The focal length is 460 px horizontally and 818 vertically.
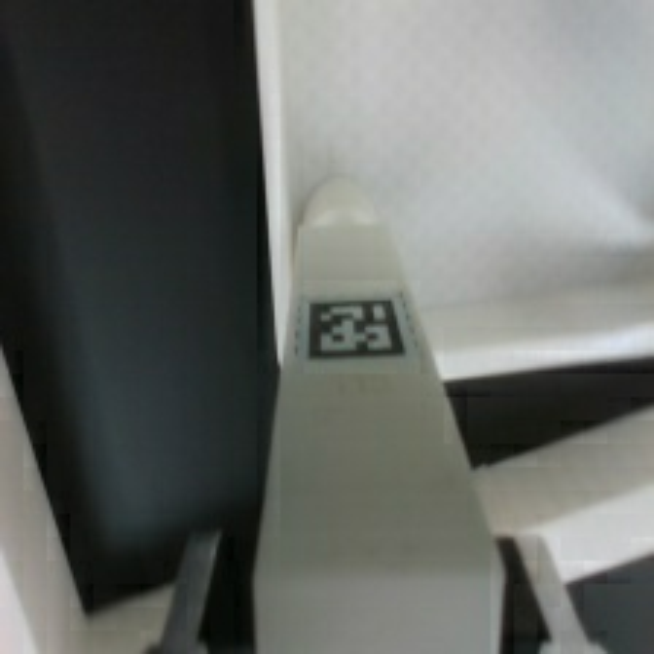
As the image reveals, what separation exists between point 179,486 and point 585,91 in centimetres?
20.0

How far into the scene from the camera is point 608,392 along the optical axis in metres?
0.21

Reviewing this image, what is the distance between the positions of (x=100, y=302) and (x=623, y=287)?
0.739 feet

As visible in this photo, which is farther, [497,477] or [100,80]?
[497,477]

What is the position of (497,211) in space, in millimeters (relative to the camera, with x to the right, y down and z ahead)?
(69, -26, 192)

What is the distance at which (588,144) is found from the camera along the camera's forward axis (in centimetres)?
18.7

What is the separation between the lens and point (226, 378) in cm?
20.8

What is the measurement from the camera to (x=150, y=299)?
0.20 m

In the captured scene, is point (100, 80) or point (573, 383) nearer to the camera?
point (100, 80)

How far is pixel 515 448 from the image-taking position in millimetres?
221

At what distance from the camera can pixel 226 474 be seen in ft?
0.72

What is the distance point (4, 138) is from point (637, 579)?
0.32m

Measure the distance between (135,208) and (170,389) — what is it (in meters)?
0.05

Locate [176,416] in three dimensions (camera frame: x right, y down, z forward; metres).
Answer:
(-0.071, 0.024, 0.212)

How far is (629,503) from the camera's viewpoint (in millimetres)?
192

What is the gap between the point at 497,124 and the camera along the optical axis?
18.4 cm

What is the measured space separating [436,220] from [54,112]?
0.504 ft

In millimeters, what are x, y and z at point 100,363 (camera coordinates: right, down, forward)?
(-102, 10, 204)

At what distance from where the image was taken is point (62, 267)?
0.636 feet

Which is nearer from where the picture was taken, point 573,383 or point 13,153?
point 13,153

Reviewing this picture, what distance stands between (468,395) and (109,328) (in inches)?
6.37
